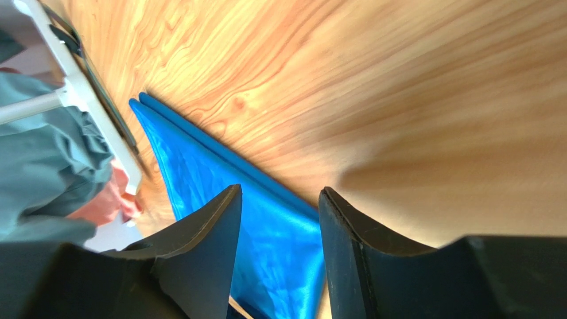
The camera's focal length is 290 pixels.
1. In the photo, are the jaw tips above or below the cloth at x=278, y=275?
above
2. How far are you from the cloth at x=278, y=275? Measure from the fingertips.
about 5.1 in
